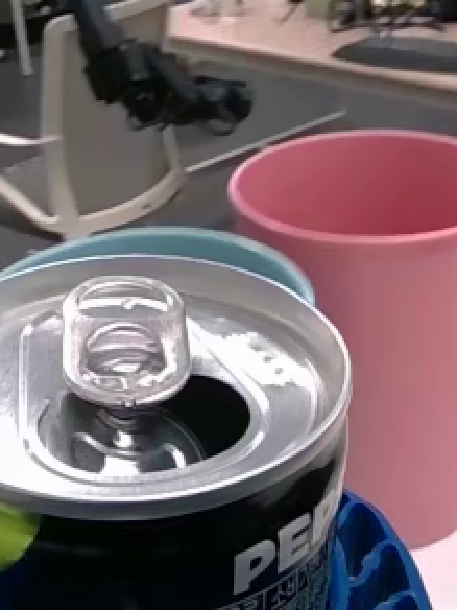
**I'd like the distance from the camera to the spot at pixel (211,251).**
I'd say 0.431 metres.

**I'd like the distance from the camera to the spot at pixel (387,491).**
I'd say 0.509 metres.

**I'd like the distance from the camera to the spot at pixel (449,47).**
I'd say 1.856 metres.

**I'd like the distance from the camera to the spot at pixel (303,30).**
I'd say 2.228 metres.

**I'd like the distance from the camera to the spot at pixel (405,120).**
I'd say 3.757 metres.

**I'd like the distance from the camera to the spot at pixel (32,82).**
I'd say 4.883 metres.

